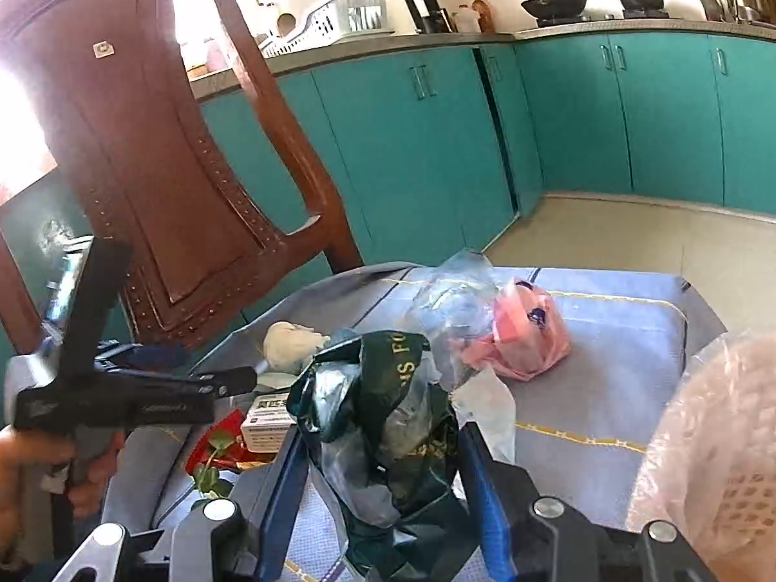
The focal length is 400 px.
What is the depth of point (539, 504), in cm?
7.3
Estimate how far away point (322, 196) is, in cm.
46.9
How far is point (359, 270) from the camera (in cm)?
48.5
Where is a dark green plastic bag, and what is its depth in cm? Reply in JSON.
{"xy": [379, 428], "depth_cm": 9.8}
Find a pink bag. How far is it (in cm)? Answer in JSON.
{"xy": [529, 341], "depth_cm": 24.6}
